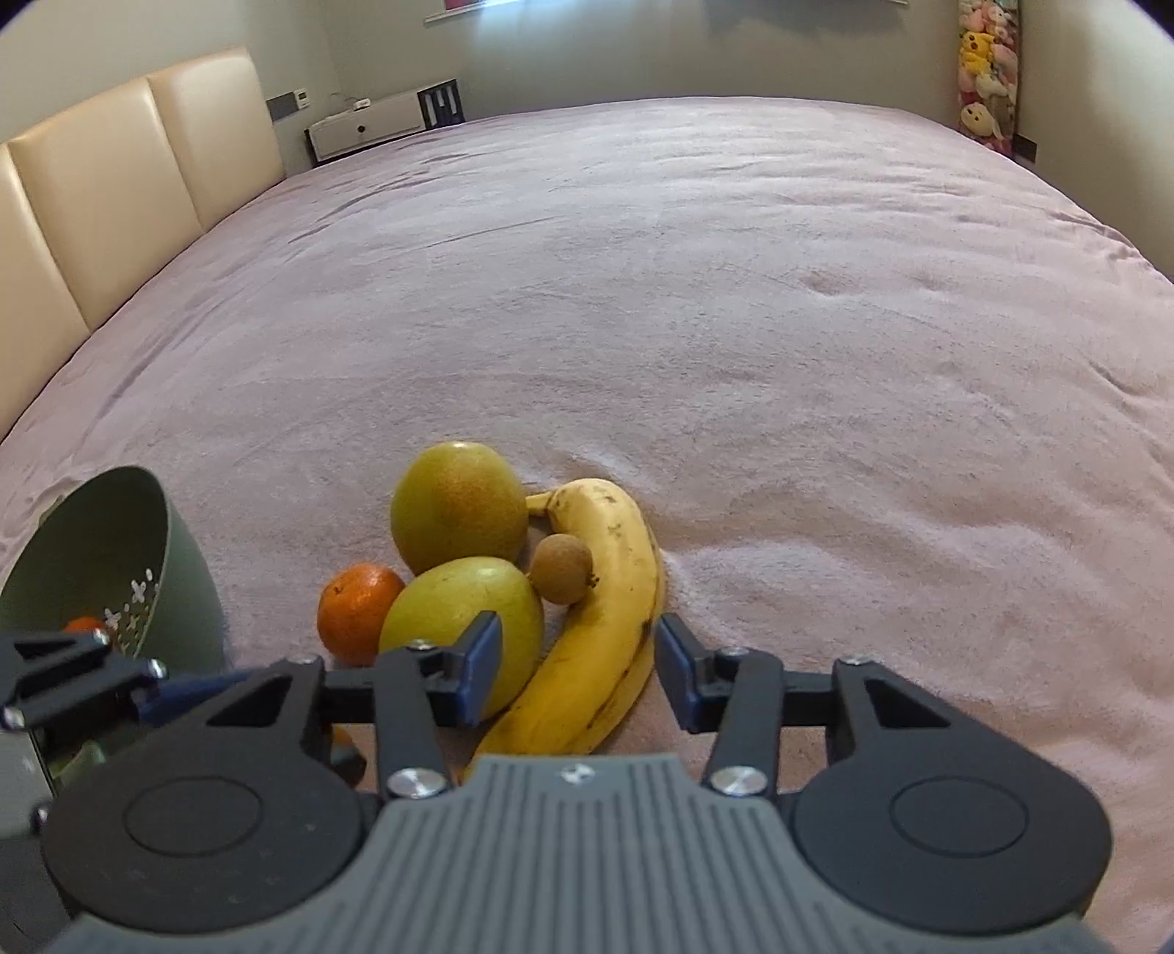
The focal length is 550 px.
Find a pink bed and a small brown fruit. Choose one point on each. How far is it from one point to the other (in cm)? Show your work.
Pink bed: at (734, 294), depth ≈ 38.6 cm
Small brown fruit: at (562, 560), depth ≈ 20.0 cm
Gap in the image plane ≈ 21.4 cm
Depth gap = 38.6 - 20.0 = 18.6 cm
Distance = √(gap in the image plane² + depth gap²) = √(21.4² + 18.6²) = 28.4 cm
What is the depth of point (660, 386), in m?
0.325
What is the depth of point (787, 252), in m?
0.429
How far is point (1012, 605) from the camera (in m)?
0.187
